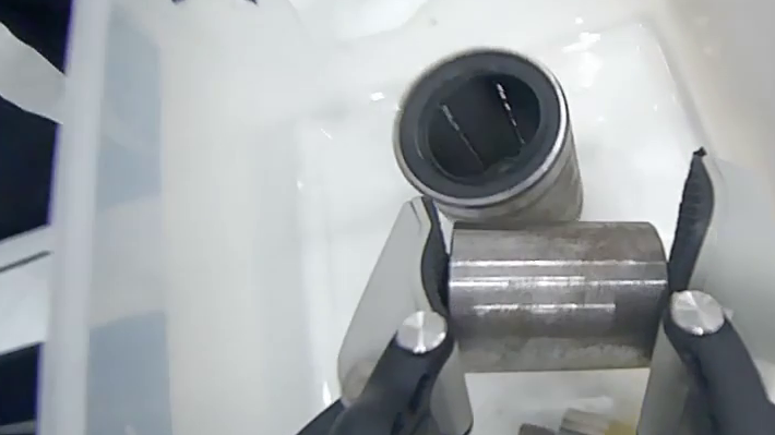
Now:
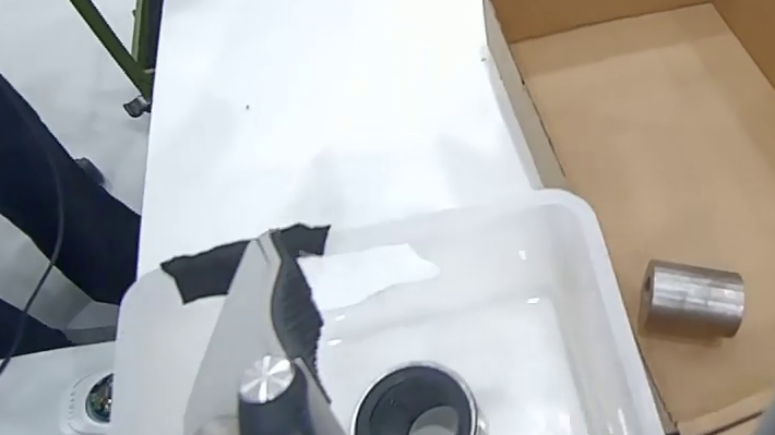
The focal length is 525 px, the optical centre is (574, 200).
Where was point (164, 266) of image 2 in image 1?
out of view
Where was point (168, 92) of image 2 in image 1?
out of view
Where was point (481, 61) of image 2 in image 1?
out of view
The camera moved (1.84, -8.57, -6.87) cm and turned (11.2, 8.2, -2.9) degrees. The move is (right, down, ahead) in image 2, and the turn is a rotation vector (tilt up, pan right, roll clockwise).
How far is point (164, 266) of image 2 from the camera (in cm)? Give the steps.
Match in image 1: out of view, so can't triangulate
Depth ≈ 20.7 cm
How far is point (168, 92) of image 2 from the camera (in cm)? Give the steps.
Match in image 1: out of view, so can't triangulate
Depth ≈ 38.0 cm
